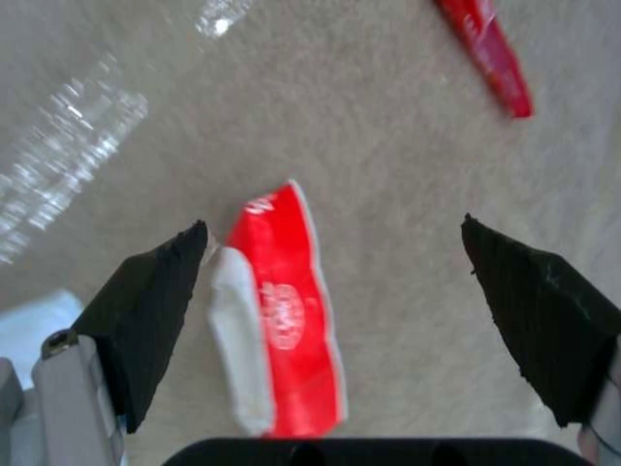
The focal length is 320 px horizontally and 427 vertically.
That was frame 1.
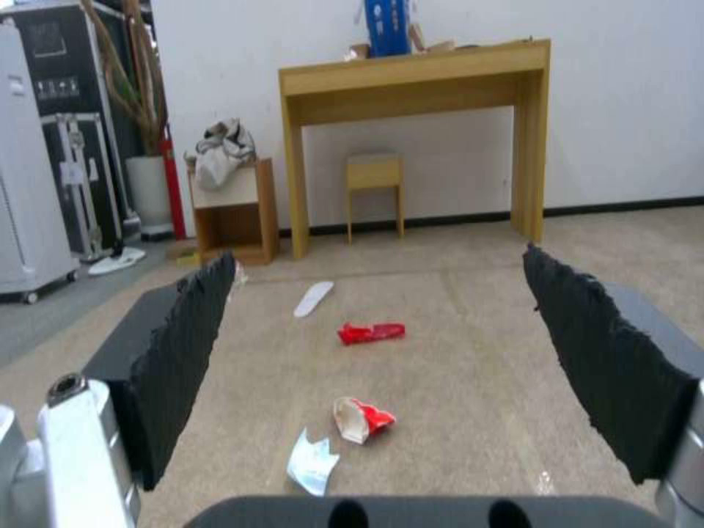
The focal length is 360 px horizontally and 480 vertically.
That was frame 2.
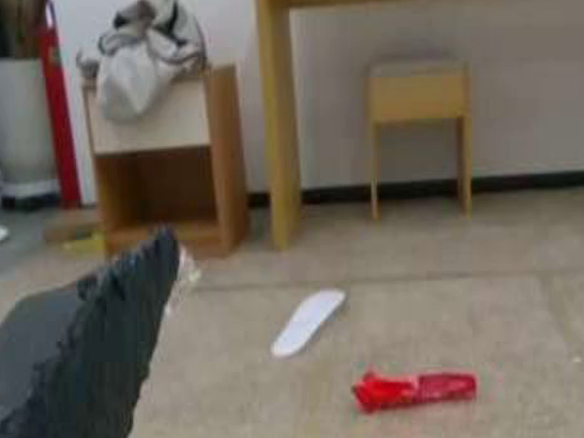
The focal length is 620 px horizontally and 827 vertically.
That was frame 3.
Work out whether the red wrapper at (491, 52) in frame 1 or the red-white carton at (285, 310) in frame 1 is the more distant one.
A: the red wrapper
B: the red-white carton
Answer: A
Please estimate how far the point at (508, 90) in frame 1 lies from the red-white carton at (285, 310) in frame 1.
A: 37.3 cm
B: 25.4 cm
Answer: A
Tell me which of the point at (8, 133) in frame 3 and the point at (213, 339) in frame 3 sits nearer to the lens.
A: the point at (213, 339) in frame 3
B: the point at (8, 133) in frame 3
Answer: A
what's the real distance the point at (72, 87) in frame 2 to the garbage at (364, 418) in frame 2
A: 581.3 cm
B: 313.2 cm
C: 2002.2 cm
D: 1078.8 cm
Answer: B
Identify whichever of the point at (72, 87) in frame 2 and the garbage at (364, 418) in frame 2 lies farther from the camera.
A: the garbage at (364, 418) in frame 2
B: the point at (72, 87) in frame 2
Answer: B
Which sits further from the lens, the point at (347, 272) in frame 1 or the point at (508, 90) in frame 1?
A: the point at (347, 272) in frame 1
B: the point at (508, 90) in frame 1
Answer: B
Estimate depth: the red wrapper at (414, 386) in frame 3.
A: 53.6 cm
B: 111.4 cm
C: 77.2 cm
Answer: B
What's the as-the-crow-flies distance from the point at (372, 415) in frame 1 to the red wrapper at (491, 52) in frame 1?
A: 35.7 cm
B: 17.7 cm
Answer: A
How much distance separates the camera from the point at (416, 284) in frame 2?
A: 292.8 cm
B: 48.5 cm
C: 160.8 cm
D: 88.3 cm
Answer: C
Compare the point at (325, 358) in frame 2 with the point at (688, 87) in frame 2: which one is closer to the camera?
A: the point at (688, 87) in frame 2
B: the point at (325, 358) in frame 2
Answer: B
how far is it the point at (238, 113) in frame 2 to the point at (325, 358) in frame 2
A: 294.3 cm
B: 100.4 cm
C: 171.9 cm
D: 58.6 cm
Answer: C
